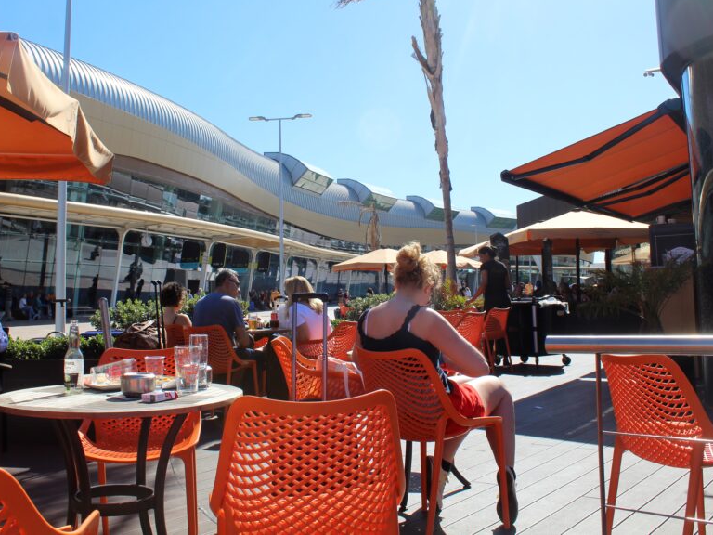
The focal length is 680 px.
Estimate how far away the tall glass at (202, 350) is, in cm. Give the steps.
Edges: (197, 333), (203, 390)
Actual span ~ 27.3 cm
Span in pixels = sqrt((203 - 197)**2 + (390 - 333)**2) = 57 px
Distance = focal length * actual span / span in pixels = 680 * 27.3 / 57 = 325.7 cm
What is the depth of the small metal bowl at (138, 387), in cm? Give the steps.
Edges: (120, 385), (156, 385)
Actual span ~ 15.6 cm
Span in pixels = 156 - 120 = 36 px
Distance = focal length * actual span / span in pixels = 680 * 15.6 / 36 = 294.7 cm
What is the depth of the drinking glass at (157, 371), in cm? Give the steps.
Edges: (155, 355), (155, 389)
Actual span ~ 16.6 cm
Span in pixels = 389 - 355 = 34 px
Distance = focal length * actual span / span in pixels = 680 * 16.6 / 34 = 332.0 cm
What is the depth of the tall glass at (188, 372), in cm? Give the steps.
Edges: (186, 345), (187, 393)
Actual span ~ 22.4 cm
Span in pixels = sqrt((187 - 186)**2 + (393 - 345)**2) = 48 px
Distance = focal length * actual span / span in pixels = 680 * 22.4 / 48 = 317.3 cm
